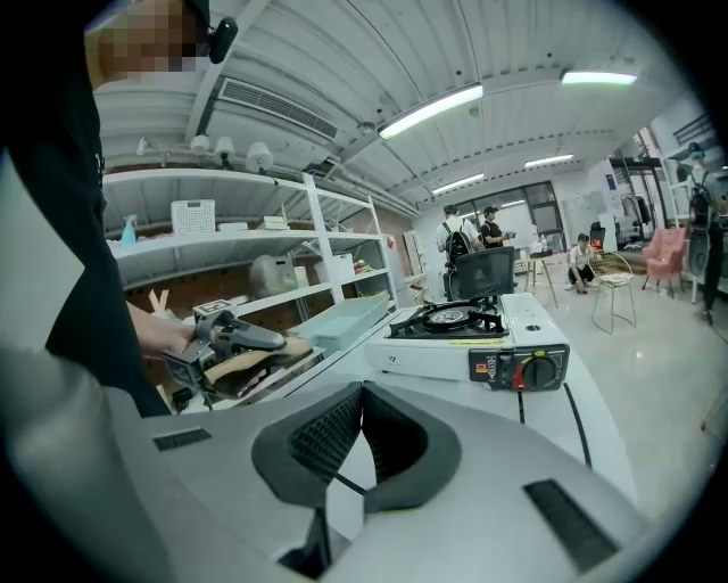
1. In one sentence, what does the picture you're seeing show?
It shows a fisheye view of a workshop-like room, with a portable gas stove on a table, shelves along one side and several people around.
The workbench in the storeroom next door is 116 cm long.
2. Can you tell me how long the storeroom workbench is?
The storeroom workbench is 116 cm long.
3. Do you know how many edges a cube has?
Twelve edges
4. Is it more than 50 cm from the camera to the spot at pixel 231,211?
yes
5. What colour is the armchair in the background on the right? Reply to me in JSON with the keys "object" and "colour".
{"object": "armchair", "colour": "pink"}
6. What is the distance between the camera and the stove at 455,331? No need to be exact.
about 27 cm
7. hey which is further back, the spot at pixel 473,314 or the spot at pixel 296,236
the spot at pixel 296,236
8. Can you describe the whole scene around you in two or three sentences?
A portable gas stove sits on a table in front of me, with a pale tray beside it and shelves holding various items behind. Someone stands close by on the left, holding a gripper-like device. Further back in the large, brightly lit room there are several more people and some chairs.
